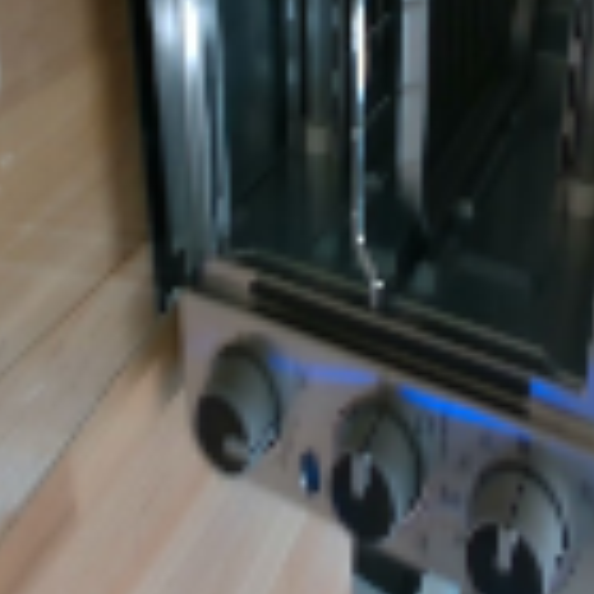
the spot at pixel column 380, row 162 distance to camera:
360 millimetres
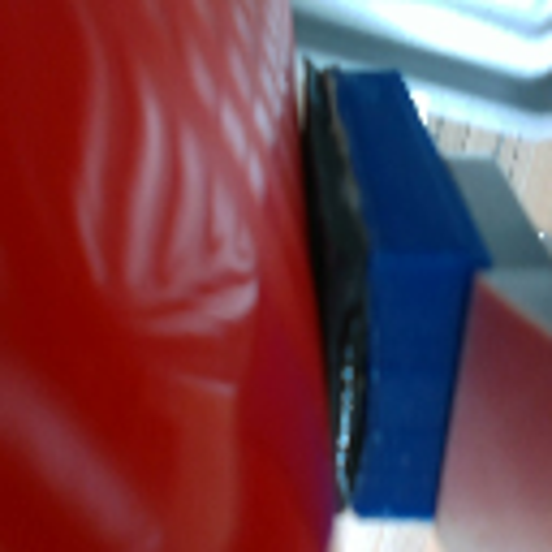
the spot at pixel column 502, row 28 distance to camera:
270 millimetres
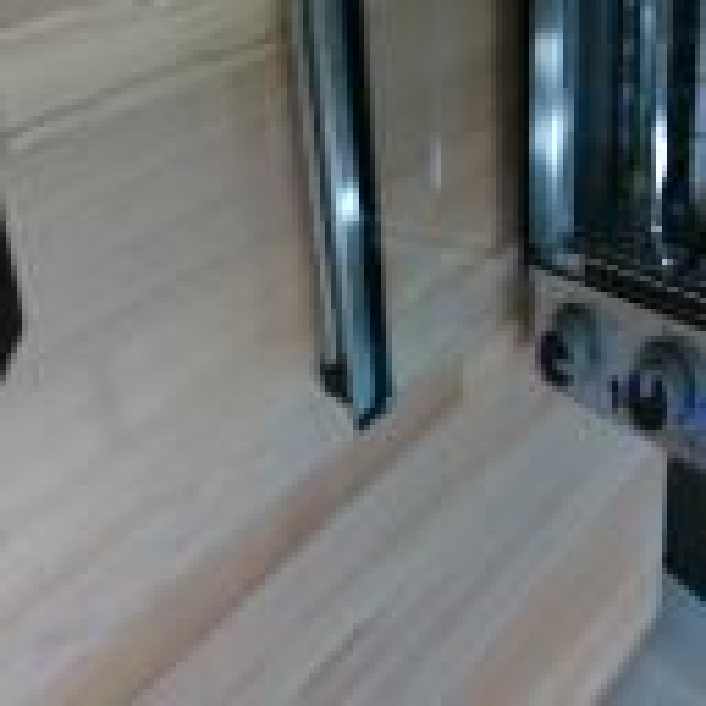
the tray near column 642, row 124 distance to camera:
496 millimetres
